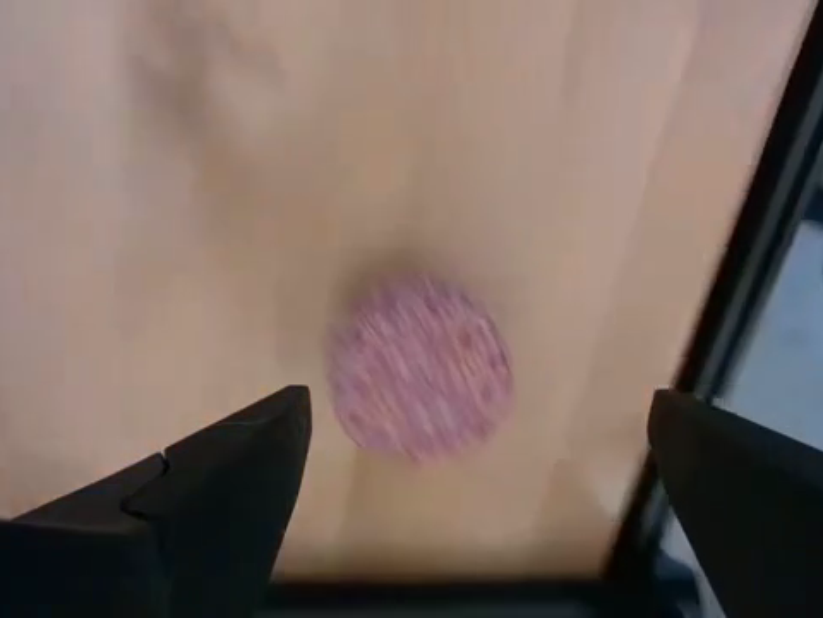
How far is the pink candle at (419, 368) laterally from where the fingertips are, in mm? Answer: 13 mm left
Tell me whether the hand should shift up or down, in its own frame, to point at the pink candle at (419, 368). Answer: down
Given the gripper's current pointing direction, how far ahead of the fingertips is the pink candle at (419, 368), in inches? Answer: 2.7 in
